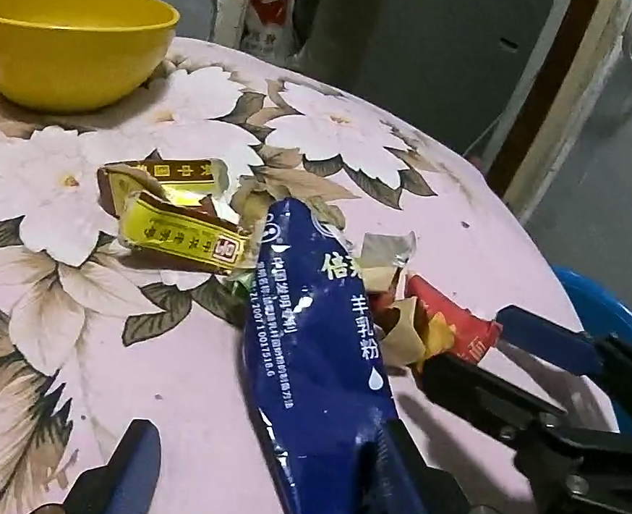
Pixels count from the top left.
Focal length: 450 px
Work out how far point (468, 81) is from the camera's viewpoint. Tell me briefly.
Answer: The estimated depth of point (468, 81) from the camera is 113.8 centimeters.
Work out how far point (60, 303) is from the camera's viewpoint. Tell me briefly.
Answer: The estimated depth of point (60, 303) from the camera is 13.2 centimeters.
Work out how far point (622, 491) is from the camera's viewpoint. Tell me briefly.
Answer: The estimated depth of point (622, 491) from the camera is 8.4 centimeters.
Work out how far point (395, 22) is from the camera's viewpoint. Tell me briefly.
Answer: The estimated depth of point (395, 22) from the camera is 99.8 centimeters.
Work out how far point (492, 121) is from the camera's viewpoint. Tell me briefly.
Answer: The estimated depth of point (492, 121) from the camera is 123.0 centimeters.
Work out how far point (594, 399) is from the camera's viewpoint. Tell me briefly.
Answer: The estimated depth of point (594, 399) from the camera is 21.6 centimeters.
